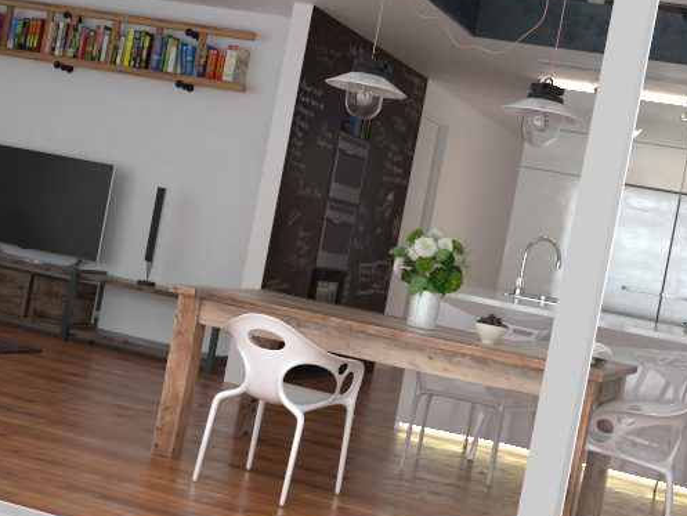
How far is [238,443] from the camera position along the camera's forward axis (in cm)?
595

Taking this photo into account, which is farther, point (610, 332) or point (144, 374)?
point (144, 374)

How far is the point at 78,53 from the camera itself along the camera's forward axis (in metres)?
9.05

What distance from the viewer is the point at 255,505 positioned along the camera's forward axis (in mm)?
4707

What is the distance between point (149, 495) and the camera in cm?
458

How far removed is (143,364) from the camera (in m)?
8.23

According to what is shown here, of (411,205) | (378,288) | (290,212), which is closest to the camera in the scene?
(290,212)

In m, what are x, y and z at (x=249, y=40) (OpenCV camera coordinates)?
(-0.66, -1.53, 8.77)

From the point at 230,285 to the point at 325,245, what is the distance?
74 cm

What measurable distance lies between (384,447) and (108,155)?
3.65m

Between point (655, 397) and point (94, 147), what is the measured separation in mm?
4602

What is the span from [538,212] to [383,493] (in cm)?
403

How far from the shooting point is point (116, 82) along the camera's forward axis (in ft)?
30.0

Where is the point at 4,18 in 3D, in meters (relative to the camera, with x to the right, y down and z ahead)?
(-2.48, -1.76, 9.34)

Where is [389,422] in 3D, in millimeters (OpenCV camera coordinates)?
(281, 1011, 7529)

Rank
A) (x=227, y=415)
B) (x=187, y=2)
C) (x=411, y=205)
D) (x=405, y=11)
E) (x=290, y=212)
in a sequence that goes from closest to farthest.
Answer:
(x=227, y=415)
(x=405, y=11)
(x=290, y=212)
(x=187, y=2)
(x=411, y=205)

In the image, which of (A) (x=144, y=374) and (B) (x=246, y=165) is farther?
(B) (x=246, y=165)

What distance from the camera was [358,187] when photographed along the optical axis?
9.26 m

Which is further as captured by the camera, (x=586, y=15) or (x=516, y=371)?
(x=586, y=15)

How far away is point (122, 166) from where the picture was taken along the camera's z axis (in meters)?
9.09

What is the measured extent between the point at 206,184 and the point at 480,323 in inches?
159

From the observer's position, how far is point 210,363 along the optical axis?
8322mm

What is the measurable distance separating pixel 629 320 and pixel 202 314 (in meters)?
2.92
